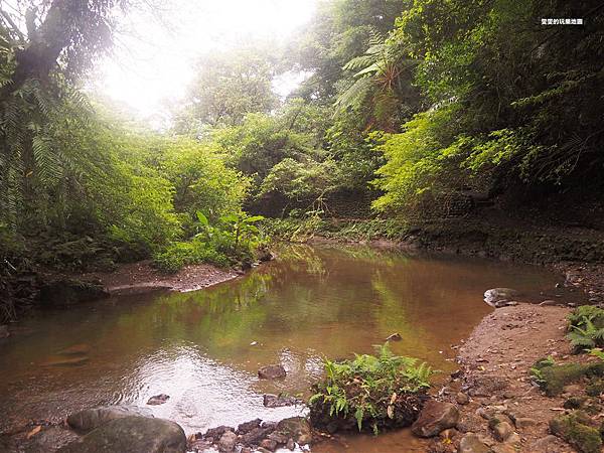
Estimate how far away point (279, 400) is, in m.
4.094
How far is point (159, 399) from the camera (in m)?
4.242
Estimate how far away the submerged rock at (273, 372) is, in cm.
469.9
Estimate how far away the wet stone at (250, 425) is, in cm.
359.4
